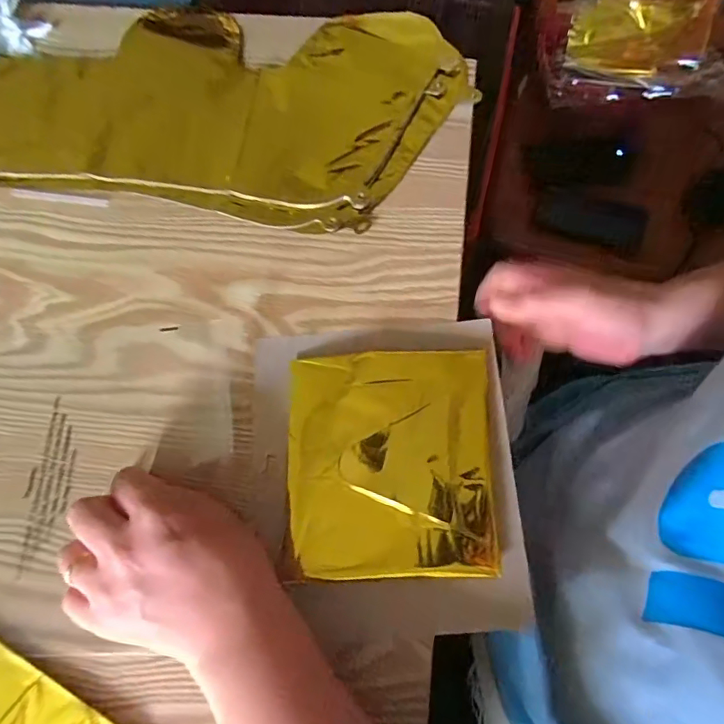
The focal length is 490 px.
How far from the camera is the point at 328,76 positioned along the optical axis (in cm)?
42.0

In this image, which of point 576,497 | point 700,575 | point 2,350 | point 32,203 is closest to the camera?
point 700,575

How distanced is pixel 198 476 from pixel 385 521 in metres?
0.122

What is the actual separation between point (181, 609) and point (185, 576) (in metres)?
0.015

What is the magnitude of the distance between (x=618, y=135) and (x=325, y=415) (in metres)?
0.730

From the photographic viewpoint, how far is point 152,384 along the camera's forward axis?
345mm

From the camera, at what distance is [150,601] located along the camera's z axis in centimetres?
23.9

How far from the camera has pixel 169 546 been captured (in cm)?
24.4

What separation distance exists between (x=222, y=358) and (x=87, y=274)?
129 mm

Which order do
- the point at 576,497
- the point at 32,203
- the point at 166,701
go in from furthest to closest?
the point at 32,203, the point at 576,497, the point at 166,701

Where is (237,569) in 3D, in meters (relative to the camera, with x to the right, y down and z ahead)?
(-0.062, 0.105, 0.248)

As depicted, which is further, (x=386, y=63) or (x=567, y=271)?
(x=386, y=63)

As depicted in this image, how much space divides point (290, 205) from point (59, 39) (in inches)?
11.47

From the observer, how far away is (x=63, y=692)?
0.910ft

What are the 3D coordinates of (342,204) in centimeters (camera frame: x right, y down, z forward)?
(-1.4, -11.9, 38.0)

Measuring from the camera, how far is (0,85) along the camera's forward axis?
0.440 m

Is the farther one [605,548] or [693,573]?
[605,548]

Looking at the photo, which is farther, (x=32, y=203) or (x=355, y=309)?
(x=32, y=203)

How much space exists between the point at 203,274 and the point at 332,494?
0.191 metres

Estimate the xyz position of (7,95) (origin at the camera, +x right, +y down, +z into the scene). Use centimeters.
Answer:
(-29.8, -22.4, 43.8)

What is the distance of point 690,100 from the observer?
70.3cm

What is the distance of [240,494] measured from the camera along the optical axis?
30.4 centimetres

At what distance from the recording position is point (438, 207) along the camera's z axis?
1.231ft
